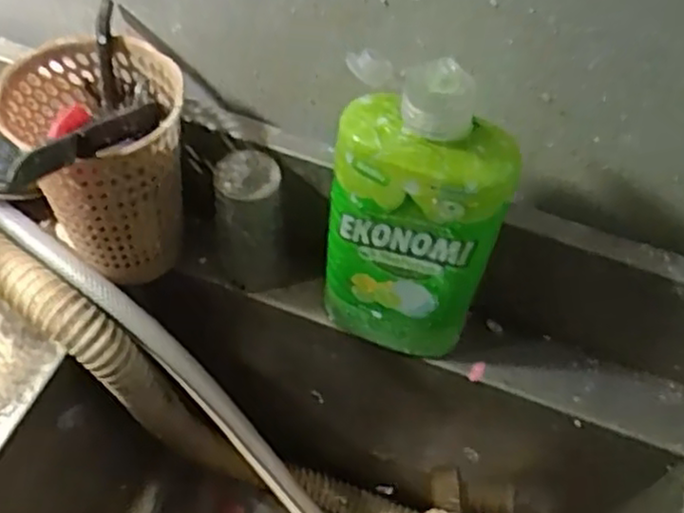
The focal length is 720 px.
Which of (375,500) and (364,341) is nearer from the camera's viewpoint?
(364,341)

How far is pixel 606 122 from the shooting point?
1.304ft

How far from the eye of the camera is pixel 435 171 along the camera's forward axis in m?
0.351

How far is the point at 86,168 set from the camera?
0.395 meters

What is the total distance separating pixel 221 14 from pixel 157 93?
63 mm

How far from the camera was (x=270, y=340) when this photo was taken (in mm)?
544

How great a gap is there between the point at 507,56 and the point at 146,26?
232 mm

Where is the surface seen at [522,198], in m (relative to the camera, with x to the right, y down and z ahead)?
(0.114, -0.037, 0.455)

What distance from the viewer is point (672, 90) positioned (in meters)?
0.371

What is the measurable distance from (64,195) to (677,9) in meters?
0.338

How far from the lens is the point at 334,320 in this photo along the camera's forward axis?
0.496 meters

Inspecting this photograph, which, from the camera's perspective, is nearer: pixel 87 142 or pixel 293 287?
pixel 87 142

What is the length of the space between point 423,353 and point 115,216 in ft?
0.704

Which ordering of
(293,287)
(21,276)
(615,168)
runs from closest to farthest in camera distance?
(615,168) → (21,276) → (293,287)

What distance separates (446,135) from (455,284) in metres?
0.104

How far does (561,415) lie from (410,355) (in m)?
0.108

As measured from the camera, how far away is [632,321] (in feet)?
1.505

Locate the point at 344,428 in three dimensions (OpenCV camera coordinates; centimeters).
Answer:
(0.2, 15.3, 64.1)

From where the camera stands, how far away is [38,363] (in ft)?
1.545

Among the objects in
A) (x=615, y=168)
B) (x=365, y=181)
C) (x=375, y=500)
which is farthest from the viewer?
(x=375, y=500)

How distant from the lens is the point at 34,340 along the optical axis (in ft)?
1.577

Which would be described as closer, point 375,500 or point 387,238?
point 387,238

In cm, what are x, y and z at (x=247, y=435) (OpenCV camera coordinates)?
(-6.7, 12.8, 51.9)
